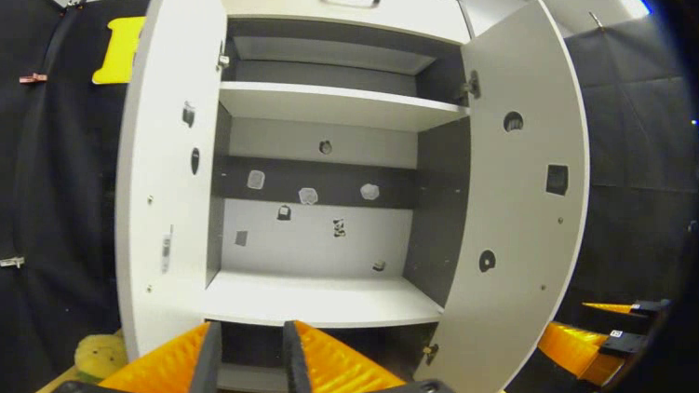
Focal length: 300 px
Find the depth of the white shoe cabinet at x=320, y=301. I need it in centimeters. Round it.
Around 62 cm.
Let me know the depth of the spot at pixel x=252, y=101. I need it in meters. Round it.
Around 0.55 m.
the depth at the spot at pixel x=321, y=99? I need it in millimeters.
Around 515 mm.
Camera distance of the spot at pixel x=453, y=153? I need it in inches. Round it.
Around 24 in.
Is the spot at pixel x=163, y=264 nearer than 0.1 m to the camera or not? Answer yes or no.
No.
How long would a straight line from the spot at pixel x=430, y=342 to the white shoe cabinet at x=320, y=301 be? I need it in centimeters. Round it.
Around 28 cm.
